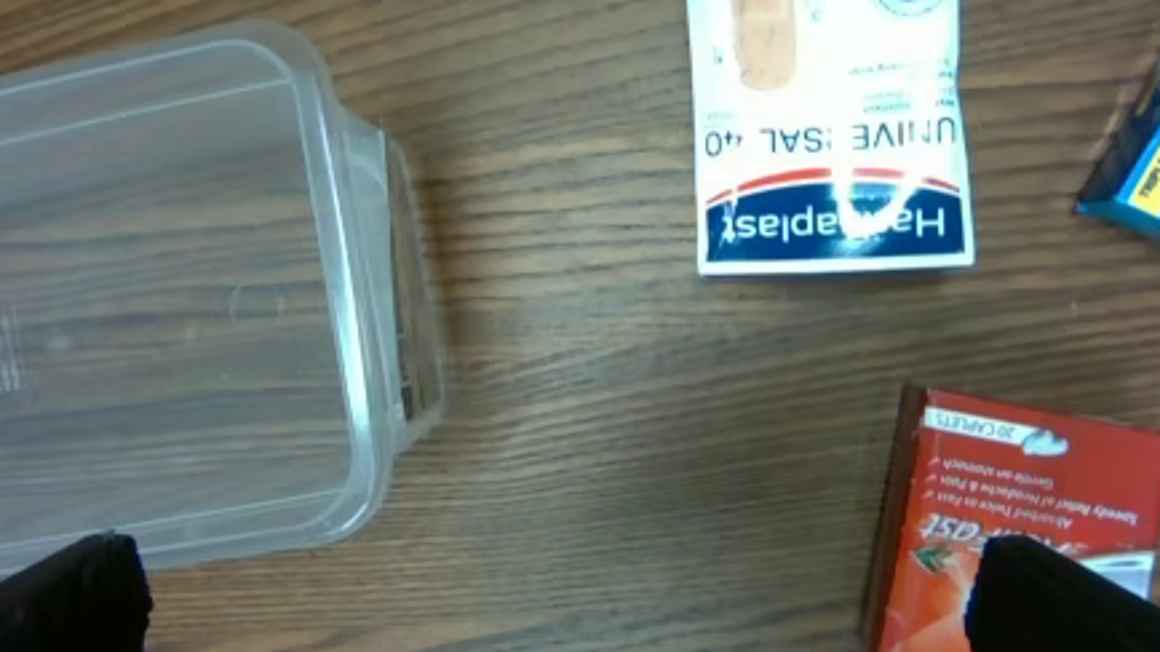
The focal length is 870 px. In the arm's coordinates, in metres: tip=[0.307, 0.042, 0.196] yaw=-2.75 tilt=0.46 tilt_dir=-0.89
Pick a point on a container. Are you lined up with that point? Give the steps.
Container: pixel (68, 324)
Where the gripper would land: (633, 374)
Error right in the image: about -0.219 m
Error up in the image: about 0.015 m
Image right, in the arm's axes = (cos(yaw), sin(yaw)) = (cos(-2.75), sin(-2.75)) = (-0.924, -0.382)
Image up, in the arm's axes = (-sin(yaw), cos(yaw)) = (0.382, -0.924)
Move = error right * image right + error up * image up = -0.219 * (-0.924, -0.382) + 0.015 * (0.382, -0.924) = (0.208, 0.070) m
Goal = tip + move = (0.307, 0.042) + (0.208, 0.070) = (0.515, 0.112) m
Distance to move = sqrt(0.208^2 + 0.070^2) = 0.219 m
Lined up (within 0.02 m)? 0.219 >= 0.02, so no
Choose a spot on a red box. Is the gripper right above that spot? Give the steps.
Red box: pixel (1008, 468)
Where the gripper would land: (633, 374)
Error right in the image: about 0.111 m
Error up in the image: about -0.022 m
Image right, in the arm's axes = (cos(yaw), sin(yaw)) = (cos(-2.75), sin(-2.75)) = (-0.924, -0.382)
Image up, in the arm's axes = (-sin(yaw), cos(yaw)) = (0.382, -0.924)
Move = error right * image right + error up * image up = 0.111 * (-0.924, -0.382) + (-0.022) * (0.382, -0.924) = (-0.111, -0.022) m
Goal = tip + move = (0.307, 0.042) + (-0.111, -0.022) = (0.196, 0.020) m
Distance to move = sqrt((-0.111)^2 + (-0.022)^2) = 0.113 m
Lined up (within 0.02 m)? 0.113 >= 0.02, so no
